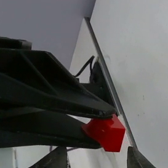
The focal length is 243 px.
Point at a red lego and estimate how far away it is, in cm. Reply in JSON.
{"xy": [109, 131], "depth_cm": 14.2}
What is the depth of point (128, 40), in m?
0.526
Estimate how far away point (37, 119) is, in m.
0.148
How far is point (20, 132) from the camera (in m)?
0.144
